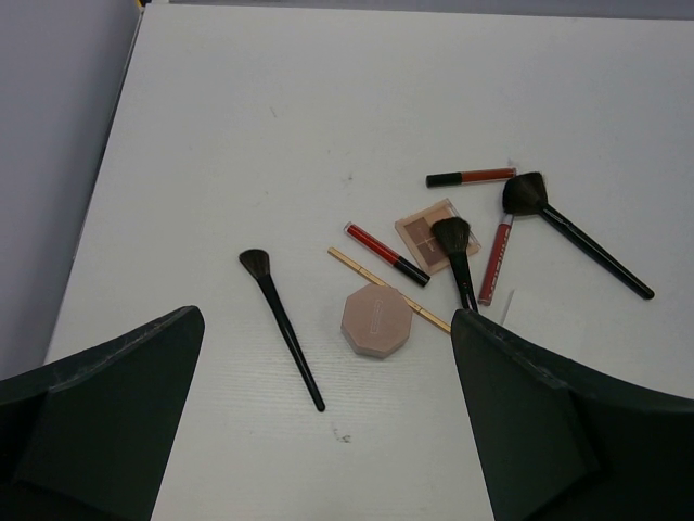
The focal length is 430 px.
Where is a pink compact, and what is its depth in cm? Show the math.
Pixel: (376, 321)
Edges: (369, 356), (383, 286)
Apparent size = √((383 - 369)² + (356 - 286)²) = 71 px
Physical size ≈ 6.6 cm
Depth = focal length × physical size / apparent size = 430 × 6.6 / 71 = 40.0 cm
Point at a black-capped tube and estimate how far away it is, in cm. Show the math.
Pixel: (470, 175)
Edges: (425, 182), (516, 172)
Apparent size = √((516 - 425)² + (182 - 172)²) = 92 px
Physical size ≈ 10.5 cm
Depth = focal length × physical size / apparent size = 430 × 10.5 / 92 = 49.1 cm
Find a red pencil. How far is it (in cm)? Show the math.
Pixel: (386, 254)
Edges: (347, 226), (427, 282)
Apparent size = √((427 - 347)² + (282 - 226)²) = 98 px
Physical size ≈ 10.2 cm
Depth = focal length × physical size / apparent size = 430 × 10.2 / 98 = 44.8 cm
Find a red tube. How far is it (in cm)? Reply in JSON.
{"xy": [496, 261], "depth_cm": 43.1}
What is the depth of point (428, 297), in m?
0.425
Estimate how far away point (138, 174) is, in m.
0.478
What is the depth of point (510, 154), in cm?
49.3
